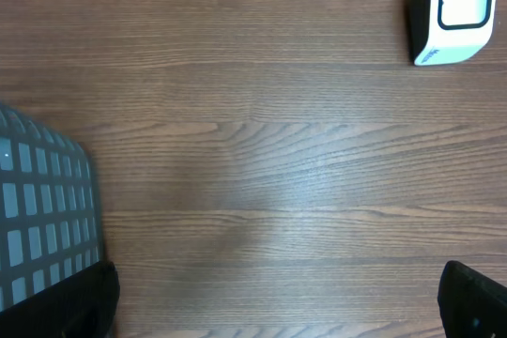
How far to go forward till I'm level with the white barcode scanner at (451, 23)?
369 millimetres.
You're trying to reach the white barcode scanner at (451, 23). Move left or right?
Right.
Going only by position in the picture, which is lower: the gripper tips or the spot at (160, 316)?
The spot at (160, 316).
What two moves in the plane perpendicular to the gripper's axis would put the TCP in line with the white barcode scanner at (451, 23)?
Right 230 millimetres, then up 71 millimetres.
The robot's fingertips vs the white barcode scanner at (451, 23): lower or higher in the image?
Lower.
